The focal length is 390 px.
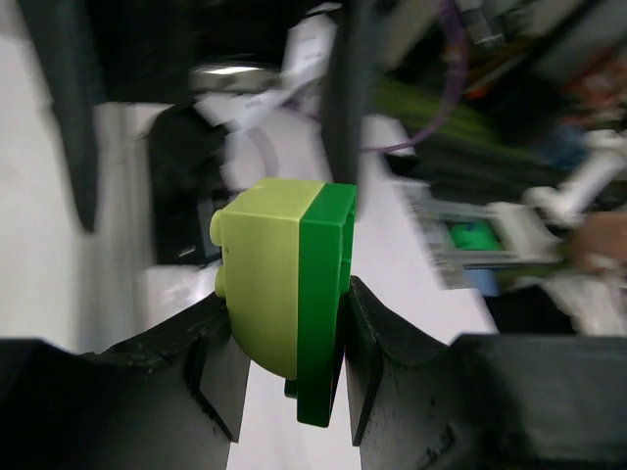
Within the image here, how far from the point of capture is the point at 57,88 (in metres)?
0.112

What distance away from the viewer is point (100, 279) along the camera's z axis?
16.37 inches

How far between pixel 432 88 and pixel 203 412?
13.159 ft

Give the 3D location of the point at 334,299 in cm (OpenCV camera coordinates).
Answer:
(0.5, 1.5, 9.4)

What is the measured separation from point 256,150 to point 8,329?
1.372 feet

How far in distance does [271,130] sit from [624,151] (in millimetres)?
727

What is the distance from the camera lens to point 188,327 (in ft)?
0.293

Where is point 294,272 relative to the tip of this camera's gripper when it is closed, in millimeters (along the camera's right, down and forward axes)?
(2, -8, -58)

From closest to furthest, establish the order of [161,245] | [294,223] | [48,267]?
[294,223] < [48,267] < [161,245]

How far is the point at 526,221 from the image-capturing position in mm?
883

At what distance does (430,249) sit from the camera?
75.2 cm

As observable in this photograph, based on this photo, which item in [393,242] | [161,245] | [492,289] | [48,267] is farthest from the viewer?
[492,289]

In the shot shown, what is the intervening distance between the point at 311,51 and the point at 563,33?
3957mm

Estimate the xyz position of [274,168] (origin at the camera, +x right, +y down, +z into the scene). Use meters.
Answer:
(-0.065, -0.116, 0.642)

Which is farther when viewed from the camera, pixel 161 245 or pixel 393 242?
pixel 393 242

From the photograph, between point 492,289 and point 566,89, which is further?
point 566,89

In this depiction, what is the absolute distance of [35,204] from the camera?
417 mm

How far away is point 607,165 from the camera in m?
0.811

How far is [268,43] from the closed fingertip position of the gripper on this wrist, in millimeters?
114

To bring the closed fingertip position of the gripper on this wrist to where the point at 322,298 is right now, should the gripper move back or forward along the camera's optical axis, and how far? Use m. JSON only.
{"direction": "back", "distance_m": 0.055}

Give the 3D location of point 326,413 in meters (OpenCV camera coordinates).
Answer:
(0.004, 0.051, 0.112)

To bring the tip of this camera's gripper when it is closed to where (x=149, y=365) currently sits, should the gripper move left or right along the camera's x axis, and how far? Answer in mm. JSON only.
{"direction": "left", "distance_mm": 19}

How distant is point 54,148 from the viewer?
0.465m

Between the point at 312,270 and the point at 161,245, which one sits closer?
the point at 312,270

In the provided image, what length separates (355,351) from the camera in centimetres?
10.5

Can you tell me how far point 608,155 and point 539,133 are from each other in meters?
3.598

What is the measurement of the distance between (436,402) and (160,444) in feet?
0.157
